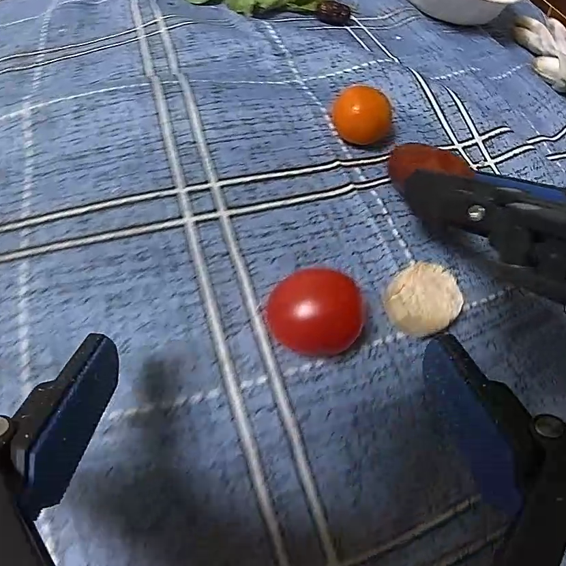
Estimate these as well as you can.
Confirm or deny: the shiny red tomato at 315,310 is wider than 8 cm. Return JSON.
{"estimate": false}
Based on this photo, what's the distance between the pale beige lumpy ball at 424,296 and the blue plaid tablecloth at 69,172 (cm)? Return JSON.
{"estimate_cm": 16.1}
